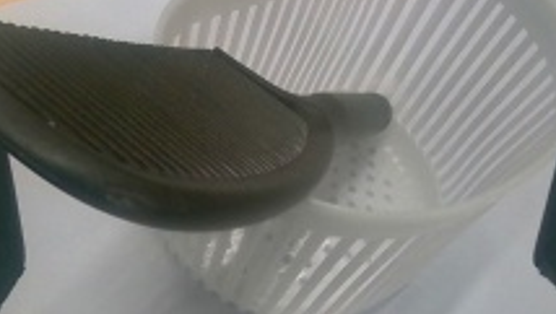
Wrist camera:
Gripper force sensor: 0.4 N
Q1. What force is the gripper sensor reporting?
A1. 0.4 N

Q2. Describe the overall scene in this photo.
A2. A dark, ribbed object with a rounded edge and a short handle-like end is at the rim of a white slotted basket. The basket rests on a pale surface, and dark gripper fingers show at the left and right edges of the view.

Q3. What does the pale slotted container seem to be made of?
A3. White plastic

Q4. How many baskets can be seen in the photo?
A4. There is one basket.

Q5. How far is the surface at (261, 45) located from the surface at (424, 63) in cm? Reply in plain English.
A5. The distance is about 7.8cm.

